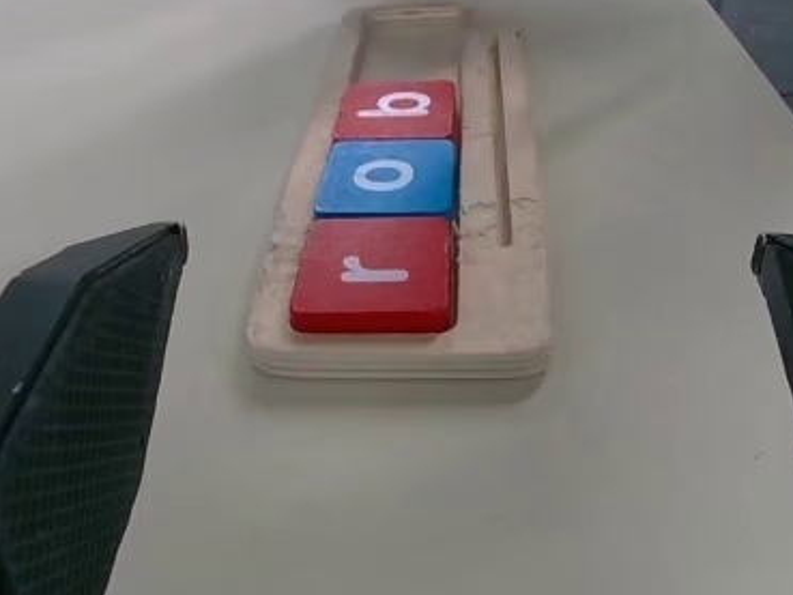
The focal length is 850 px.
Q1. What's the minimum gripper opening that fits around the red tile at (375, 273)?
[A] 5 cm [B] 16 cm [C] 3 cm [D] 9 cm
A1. C

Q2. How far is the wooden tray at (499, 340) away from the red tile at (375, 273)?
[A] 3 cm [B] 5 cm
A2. A

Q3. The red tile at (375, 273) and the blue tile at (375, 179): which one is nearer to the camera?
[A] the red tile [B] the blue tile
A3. A

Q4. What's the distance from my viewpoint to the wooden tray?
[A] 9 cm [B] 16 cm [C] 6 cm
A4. B

